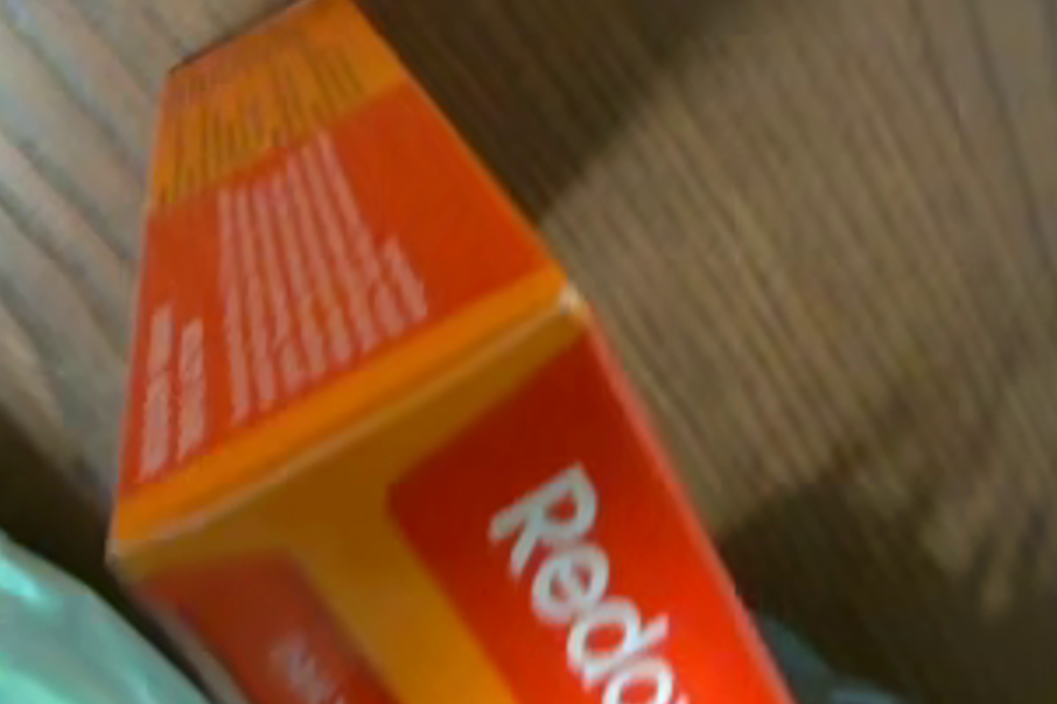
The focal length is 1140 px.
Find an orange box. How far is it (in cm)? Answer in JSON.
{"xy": [414, 544], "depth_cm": 8.1}
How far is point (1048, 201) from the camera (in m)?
0.272
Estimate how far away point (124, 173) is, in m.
0.211
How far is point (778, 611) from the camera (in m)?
0.291
